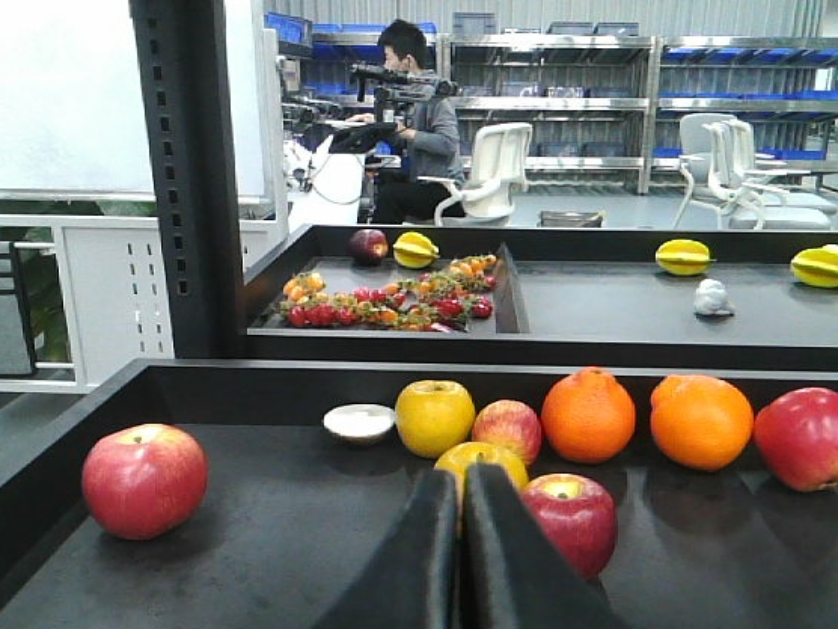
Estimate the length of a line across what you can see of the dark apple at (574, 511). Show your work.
True span: about 7.8 cm
Opposite edges: (543, 475), (611, 553)
Span in the image = sqrt((611 - 543)^2 + (553 - 475)^2) = 103 px
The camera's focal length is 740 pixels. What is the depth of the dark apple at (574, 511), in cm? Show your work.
Depth = focal length * true span / span in the image = 740 * 7.8 / 103 = 56.0 cm
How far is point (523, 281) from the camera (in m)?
1.472
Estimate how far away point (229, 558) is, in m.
0.606
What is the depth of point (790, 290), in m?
1.433
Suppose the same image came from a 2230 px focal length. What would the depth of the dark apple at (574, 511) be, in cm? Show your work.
Depth = focal length * true span / span in the image = 2230 * 7.8 / 103 = 168.9 cm
